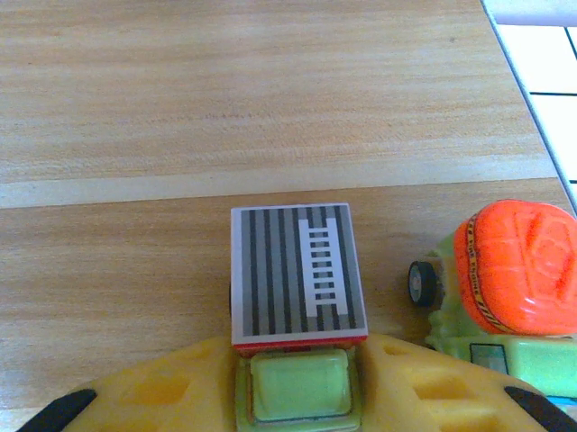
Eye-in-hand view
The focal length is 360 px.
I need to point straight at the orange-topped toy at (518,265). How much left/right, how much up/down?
1.8in to the right and 1.2in up, roughly.

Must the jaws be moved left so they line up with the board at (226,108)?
yes

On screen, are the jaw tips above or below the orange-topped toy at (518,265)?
The jaw tips appear below the orange-topped toy at (518,265) in the 2D image.

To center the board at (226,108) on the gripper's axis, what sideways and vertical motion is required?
You'd move 1.0in to the left and 2.0in up.

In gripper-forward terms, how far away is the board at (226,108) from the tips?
Around 2.9in to go.

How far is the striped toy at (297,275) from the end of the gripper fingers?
1.4in.

